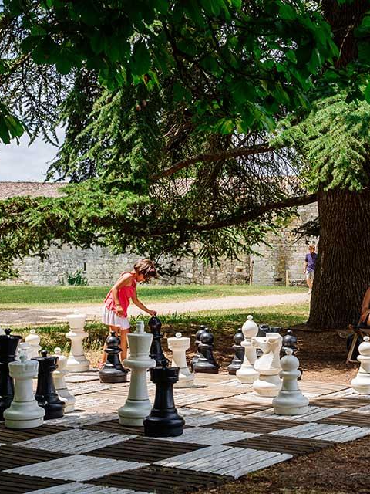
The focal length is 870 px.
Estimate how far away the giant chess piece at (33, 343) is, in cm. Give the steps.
Edges: (30, 330), (37, 356)
Physical size ≈ 21.3 cm
Size in the image = √((37 − 30)² + (356 − 330)²) = 27 px
Depth = focal length × physical size / size in the image = 870 × 21.3 / 27 = 686.3 cm
